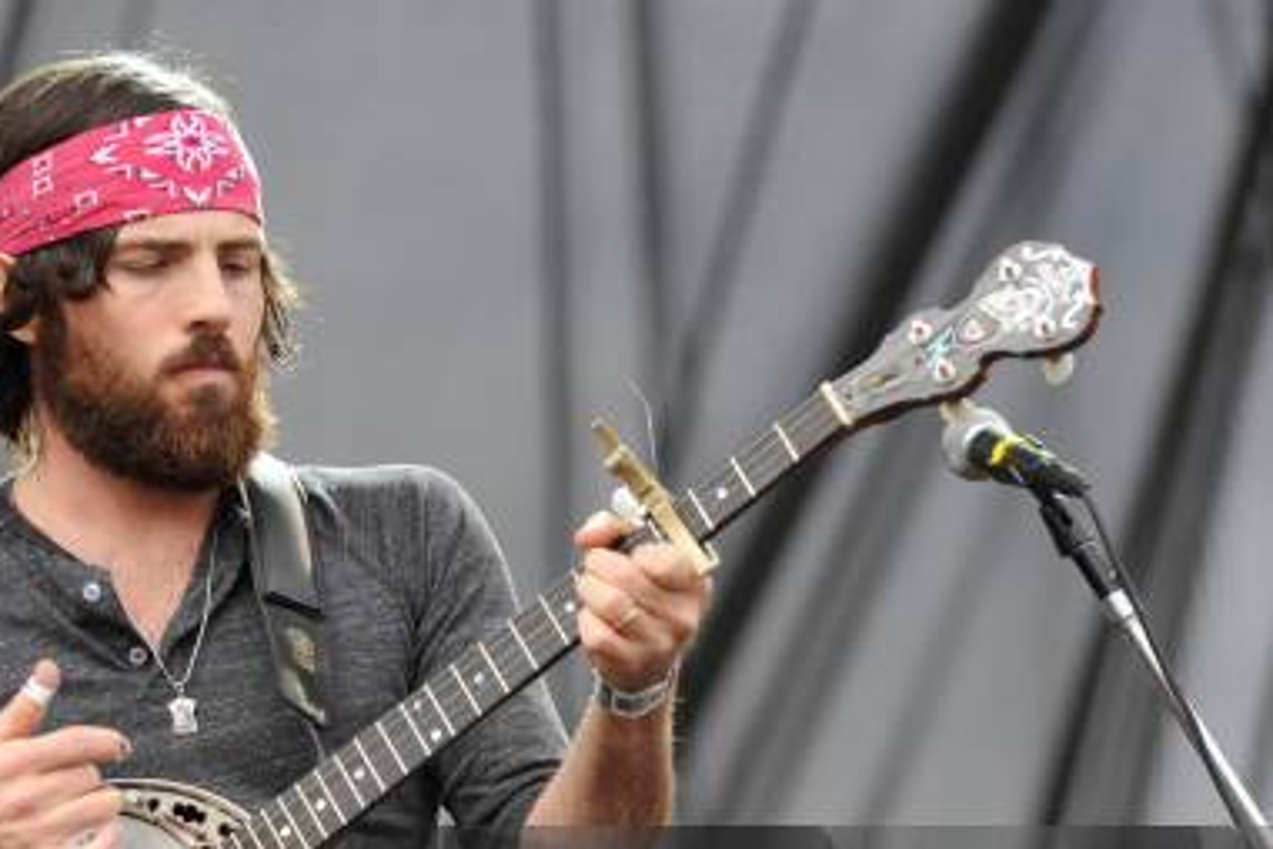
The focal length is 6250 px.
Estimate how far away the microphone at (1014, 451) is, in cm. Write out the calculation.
Edge pixels: (941, 445), (1083, 476)
Physical size across the line of sight: about 11.0 cm
Size in pixels = sqrt((1083 - 941)^2 + (476 - 445)^2) = 145 px
Distance = focal length * physical size / size in pixels = 6250 * 11.0 / 145 = 474.1 cm
